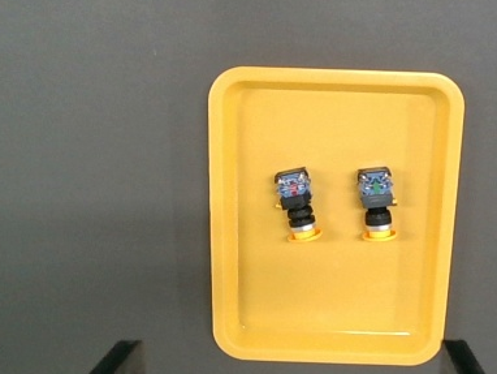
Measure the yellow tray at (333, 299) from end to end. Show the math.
Physical span ≈ 33.2 cm
Opposite edges: (328, 362), (337, 70)
Span in pixels = √((337 - 328)² + (362 - 70)²) = 292 px
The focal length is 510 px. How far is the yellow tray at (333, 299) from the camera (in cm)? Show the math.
Depth = focal length × physical span / span in pixels = 510 × 33.2 / 292 = 58.0 cm
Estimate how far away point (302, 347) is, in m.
0.591
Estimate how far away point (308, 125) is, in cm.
55.0
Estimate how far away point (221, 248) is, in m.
0.559
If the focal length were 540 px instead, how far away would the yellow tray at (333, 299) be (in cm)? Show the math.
Depth = focal length × physical span / span in pixels = 540 × 33.2 / 292 = 61.4 cm
